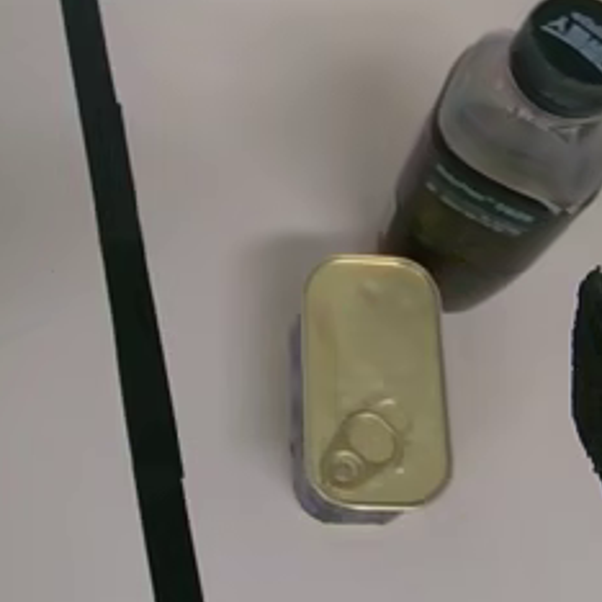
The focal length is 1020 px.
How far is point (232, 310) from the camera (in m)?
0.442
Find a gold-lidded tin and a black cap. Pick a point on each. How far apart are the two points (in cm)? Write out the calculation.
Gold-lidded tin: at (371, 418), depth ≈ 38.4 cm
Black cap: at (572, 52), depth ≈ 32.4 cm
Difference in the image plane ≈ 14.2 cm
Depth difference = 38.4 − 32.4 = 6.0 cm
Distance = √(difference in the image plane² + depth difference²) = √(14.2² + 6.0²) = 15.4 cm
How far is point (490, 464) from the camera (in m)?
0.431
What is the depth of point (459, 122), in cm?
35.6
